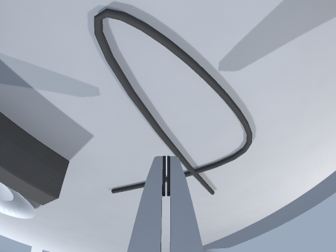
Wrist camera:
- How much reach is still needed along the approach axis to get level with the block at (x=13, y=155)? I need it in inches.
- 0.3 inches
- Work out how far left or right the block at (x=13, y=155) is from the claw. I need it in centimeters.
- left: 14.1 centimeters
